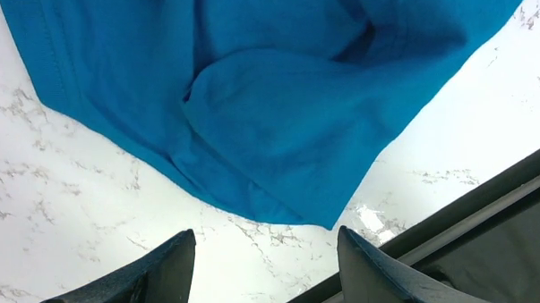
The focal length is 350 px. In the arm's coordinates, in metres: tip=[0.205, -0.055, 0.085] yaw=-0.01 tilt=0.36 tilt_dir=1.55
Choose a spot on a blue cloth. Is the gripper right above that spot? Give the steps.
Blue cloth: at (261, 89)
Where the gripper would land: (265, 172)
Gap right in the image ~ -0.001 m
Gap up in the image ~ 0.048 m
Image right, in the arm's axes = (cos(yaw), sin(yaw)) = (cos(-0.01), sin(-0.01)) = (1.000, -0.010)
Image up, in the arm's axes = (-sin(yaw), cos(yaw)) = (0.010, 1.000)
Move = gap right * image right + gap up * image up = -0.001 * (1.000, -0.010) + 0.048 * (0.010, 1.000) = (-0.001, 0.048) m
New position = tip + move = (0.205, -0.055) + (-0.001, 0.048) = (0.204, -0.007) m
Length of the move = sqrt((-0.001)**2 + 0.048**2) = 0.048 m
Lined up (within 0.02 m)? 0.048 >= 0.02, so no
